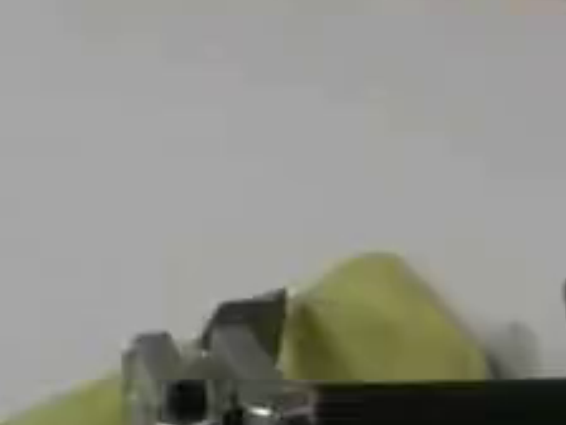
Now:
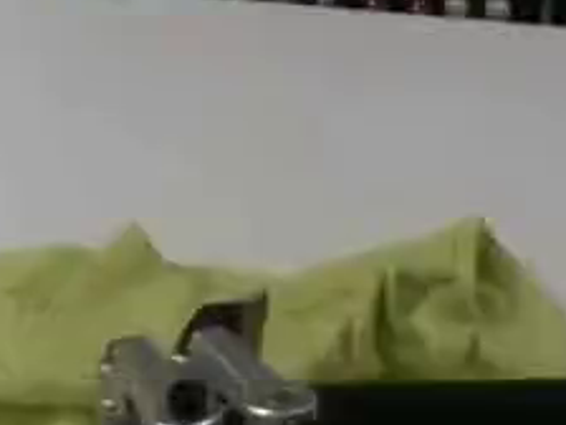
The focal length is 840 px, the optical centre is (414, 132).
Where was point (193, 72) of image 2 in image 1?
[104, 165]
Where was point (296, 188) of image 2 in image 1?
out of view
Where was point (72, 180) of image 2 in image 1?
out of view
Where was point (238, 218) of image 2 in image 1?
out of view
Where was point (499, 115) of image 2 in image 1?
out of view
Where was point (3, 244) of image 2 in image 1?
out of view
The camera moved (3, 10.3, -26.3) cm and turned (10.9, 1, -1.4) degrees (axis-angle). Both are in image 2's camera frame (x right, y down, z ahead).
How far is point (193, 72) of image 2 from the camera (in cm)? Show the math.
Match in image 1: (104, 165)
Lens distortion: small
Corrected for the turn = (104, 165) rotated by (-10.9, -1, 1.4) degrees = (76, 321)
Disparity in y = 321 - 72 = 249 px
Pixels from centre = 321 - 132 = 189 px
Depth = (focal length * move down - pixels from centre * move ahead) / disparity = (840 * 10.3 - 189 * (-26.3)) / 249 = (8652 - (-4970.7)) / 249 = 13622.7 / 249 = 54.7 cm
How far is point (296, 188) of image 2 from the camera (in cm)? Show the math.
Match in image 1: out of view, so can't triangulate
Depth ~ 42.2 cm
